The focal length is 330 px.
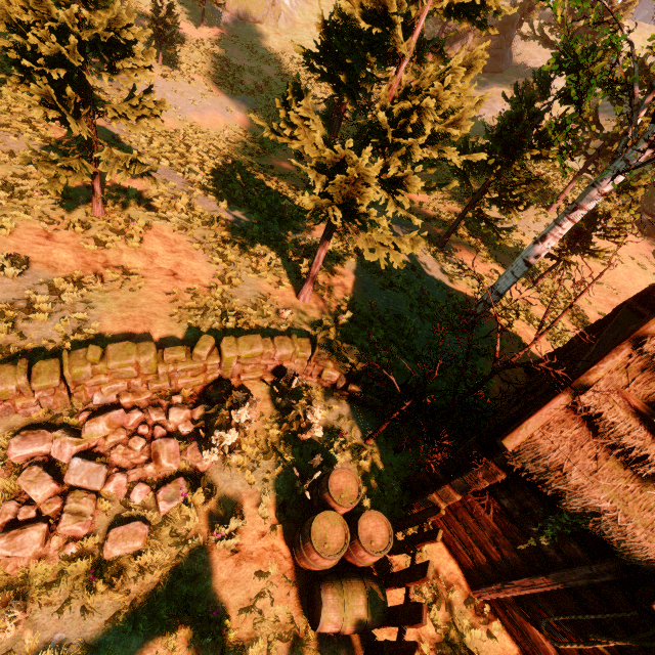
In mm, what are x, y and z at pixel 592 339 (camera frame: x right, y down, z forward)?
(7201, 320, 8914)

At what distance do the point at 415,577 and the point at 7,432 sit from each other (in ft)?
21.7

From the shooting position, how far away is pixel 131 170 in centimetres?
766

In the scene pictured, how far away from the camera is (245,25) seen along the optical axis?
3075 centimetres

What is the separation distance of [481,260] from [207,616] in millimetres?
18251

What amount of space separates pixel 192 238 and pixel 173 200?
1823mm

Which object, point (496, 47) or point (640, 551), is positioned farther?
point (496, 47)

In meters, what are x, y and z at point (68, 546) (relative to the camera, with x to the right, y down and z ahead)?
(-3.56, 3.00, 4.50)

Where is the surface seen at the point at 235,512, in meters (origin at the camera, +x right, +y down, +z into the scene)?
(-1.50, 3.03, 5.38)

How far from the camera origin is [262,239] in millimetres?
11594

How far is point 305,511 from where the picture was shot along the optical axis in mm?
5988

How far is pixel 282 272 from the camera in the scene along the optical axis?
35.1 feet

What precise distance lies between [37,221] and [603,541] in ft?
42.5

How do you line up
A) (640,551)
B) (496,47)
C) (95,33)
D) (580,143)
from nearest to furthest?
(640,551) < (95,33) < (580,143) < (496,47)

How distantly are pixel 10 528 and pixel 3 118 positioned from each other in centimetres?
1342

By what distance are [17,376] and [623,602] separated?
9.07 meters

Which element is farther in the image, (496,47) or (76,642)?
(496,47)

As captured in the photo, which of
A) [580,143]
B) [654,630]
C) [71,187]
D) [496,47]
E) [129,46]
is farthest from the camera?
[496,47]

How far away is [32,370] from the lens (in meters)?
5.08

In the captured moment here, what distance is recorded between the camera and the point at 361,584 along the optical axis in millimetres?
4941

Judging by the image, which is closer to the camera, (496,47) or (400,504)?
(400,504)

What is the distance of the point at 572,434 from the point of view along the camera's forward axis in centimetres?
433

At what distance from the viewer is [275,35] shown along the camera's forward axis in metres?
31.6
